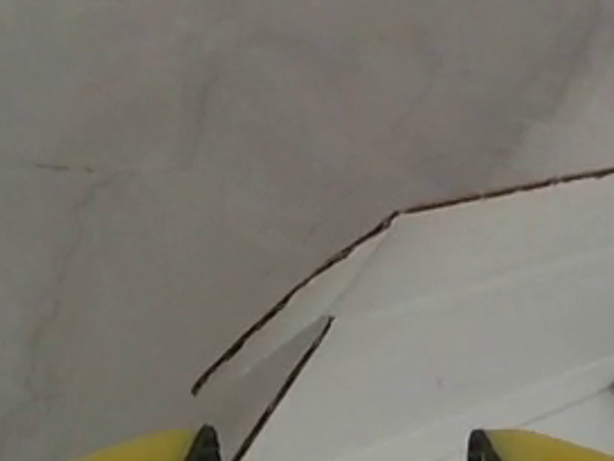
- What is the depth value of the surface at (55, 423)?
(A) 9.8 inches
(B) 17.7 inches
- A
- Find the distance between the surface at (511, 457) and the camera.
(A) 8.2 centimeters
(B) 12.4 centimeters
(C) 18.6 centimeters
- A
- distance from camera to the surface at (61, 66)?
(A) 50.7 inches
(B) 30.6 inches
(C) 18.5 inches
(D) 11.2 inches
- D
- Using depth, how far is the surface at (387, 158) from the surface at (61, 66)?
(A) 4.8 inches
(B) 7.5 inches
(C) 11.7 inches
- A
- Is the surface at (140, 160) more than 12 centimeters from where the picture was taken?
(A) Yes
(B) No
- A
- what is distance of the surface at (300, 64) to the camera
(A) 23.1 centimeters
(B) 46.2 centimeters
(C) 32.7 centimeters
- C
